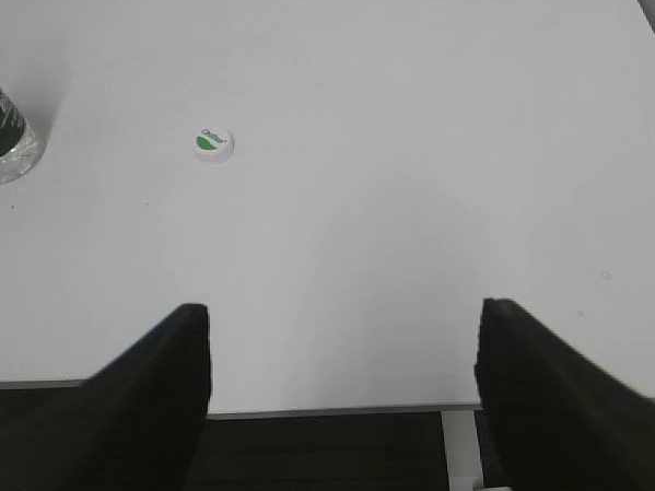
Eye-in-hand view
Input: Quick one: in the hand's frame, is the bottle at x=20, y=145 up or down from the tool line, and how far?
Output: down 3.8 cm
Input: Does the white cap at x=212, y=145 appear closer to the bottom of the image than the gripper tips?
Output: no
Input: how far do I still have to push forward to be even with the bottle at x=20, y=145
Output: about 30.4 cm
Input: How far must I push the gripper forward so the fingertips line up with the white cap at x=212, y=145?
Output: about 33.6 cm
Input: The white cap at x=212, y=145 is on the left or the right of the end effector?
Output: left
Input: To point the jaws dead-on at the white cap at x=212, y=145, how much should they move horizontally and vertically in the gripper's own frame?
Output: left 10.5 cm, then down 4.8 cm
